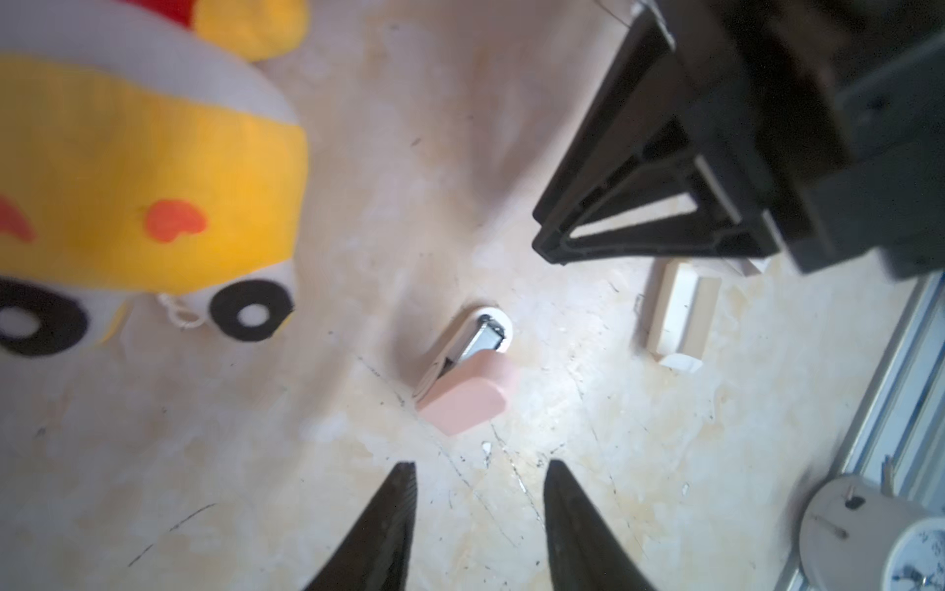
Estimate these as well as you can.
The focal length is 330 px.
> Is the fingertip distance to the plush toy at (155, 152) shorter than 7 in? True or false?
true
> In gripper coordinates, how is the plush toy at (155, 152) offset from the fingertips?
left 3.8 in, up 3.1 in, forward 1.8 in
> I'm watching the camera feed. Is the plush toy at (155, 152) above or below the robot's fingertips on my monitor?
above
